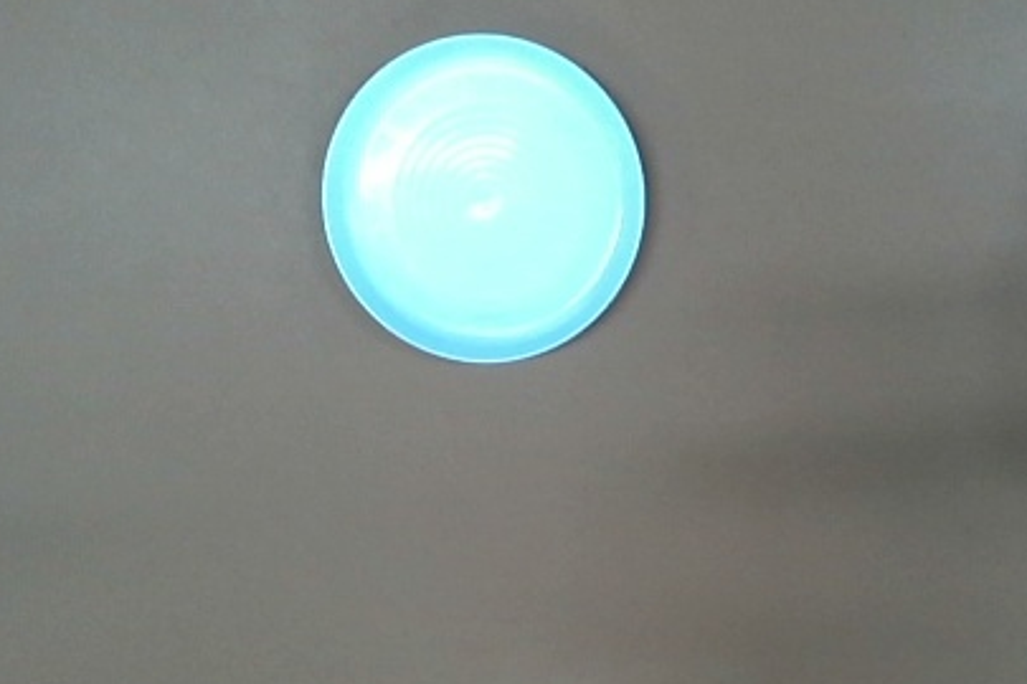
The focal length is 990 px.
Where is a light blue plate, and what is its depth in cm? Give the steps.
Location: (483, 176)
Endpoints: (483, 36), (483, 361)
Span in pixels = 361 - 36 = 325 px
Physical span: about 18.4 cm
Distance from the camera = focal length * physical span / span in pixels = 990 * 18.4 / 325 = 56.0 cm
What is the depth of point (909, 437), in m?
0.604
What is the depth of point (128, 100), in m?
0.573
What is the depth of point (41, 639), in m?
0.638
